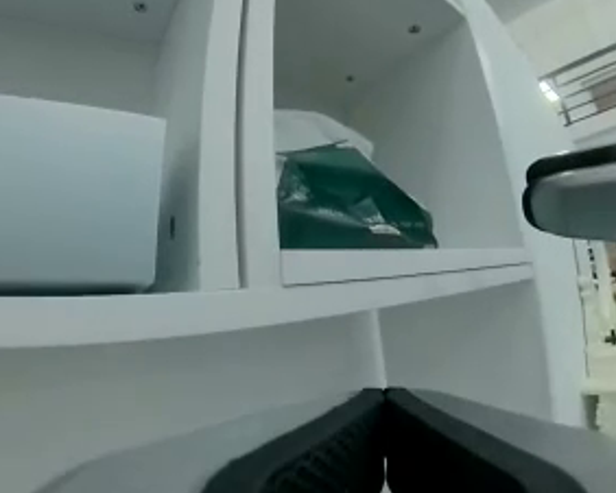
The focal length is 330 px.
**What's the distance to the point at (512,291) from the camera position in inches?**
About 11.6 inches from the camera.

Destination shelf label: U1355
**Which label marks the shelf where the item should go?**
The item should go to the shelf labelled U1355.

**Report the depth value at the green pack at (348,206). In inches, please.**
Approximately 8.0 inches.

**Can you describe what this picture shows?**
A wrist-camera view looks up at white shelves holding a shiny dark green package with something white behind it and a pale boxy object to the left, with dark gripper fingers at the bottom.

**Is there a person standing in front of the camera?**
No, nobody is visible.

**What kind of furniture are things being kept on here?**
They are kept on a white shelving unit with open compartments.

